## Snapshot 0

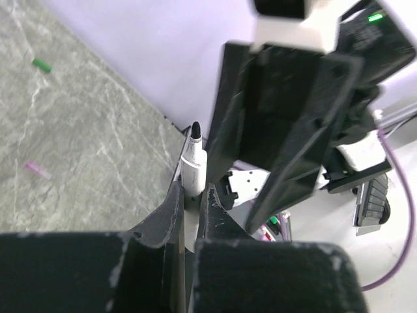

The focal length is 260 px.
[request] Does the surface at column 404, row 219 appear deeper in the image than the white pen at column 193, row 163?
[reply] yes
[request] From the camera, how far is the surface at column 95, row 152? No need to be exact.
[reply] ~49cm
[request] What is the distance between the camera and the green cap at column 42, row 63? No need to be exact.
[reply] ~48cm
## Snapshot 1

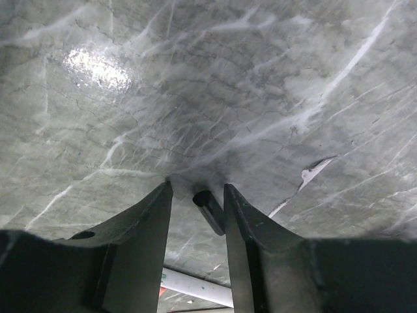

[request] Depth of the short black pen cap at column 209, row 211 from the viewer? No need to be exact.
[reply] ~15cm
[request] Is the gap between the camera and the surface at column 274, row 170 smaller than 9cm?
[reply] no
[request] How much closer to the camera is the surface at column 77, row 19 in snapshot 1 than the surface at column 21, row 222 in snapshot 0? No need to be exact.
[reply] 25cm
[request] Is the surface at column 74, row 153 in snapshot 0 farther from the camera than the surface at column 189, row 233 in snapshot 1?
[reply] yes
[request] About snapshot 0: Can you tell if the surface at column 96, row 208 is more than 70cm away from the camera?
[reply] no
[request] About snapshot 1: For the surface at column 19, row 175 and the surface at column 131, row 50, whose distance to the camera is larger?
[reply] the surface at column 19, row 175
